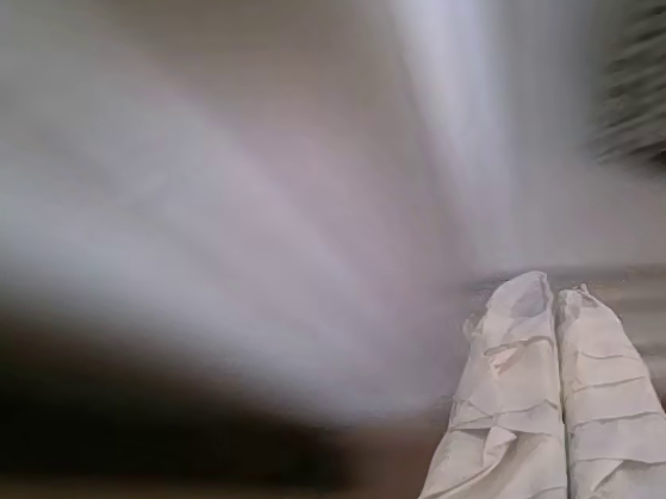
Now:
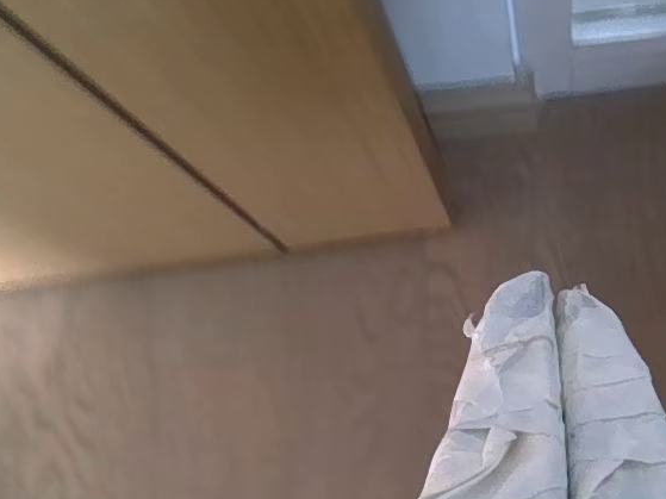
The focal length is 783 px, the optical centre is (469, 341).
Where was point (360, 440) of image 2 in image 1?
out of view
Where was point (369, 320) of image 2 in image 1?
out of view
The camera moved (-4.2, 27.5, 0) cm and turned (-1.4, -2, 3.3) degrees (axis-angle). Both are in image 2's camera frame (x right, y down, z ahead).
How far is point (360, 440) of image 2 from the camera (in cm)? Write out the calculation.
Match in image 1: out of view, so can't triangulate
Estimated depth ≈ 70.0 cm
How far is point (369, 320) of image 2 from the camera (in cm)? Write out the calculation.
Match in image 1: out of view, so can't triangulate
Estimated depth ≈ 72.2 cm
